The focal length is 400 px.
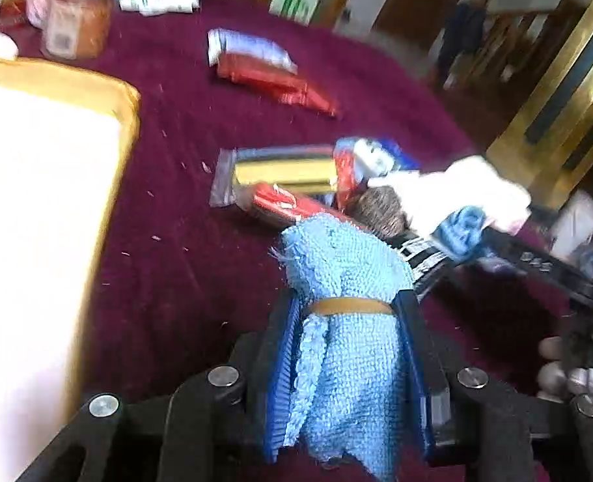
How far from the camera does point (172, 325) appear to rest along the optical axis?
217 mm

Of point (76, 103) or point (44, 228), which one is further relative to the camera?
point (76, 103)

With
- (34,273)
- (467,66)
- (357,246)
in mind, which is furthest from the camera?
(467,66)

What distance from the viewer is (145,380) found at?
0.616 feet

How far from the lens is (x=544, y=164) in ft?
6.189

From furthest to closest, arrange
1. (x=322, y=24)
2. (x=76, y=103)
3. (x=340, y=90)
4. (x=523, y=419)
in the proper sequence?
(x=322, y=24) → (x=340, y=90) → (x=76, y=103) → (x=523, y=419)

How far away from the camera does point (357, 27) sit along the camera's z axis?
4138 mm

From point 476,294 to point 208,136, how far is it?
0.288m

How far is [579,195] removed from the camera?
2051mm

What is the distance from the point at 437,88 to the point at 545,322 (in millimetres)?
3230

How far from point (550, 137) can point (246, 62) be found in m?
2.061

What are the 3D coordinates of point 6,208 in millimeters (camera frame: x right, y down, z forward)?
(-191, -15, 210)

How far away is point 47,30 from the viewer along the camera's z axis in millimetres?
318

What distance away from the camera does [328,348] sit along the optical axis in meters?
0.099

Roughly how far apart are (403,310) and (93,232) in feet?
0.673

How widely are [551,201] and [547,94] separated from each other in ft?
2.237

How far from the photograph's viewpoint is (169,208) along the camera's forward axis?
0.277 meters

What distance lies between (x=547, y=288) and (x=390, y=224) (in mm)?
245

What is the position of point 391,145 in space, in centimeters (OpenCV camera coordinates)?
(10.6, -10.7, 43.1)

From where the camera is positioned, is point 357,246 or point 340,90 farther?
point 340,90

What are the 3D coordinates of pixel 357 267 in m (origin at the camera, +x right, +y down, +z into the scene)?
(0.018, 0.008, 0.120)

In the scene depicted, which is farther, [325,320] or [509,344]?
[509,344]

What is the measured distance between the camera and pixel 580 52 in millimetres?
1598
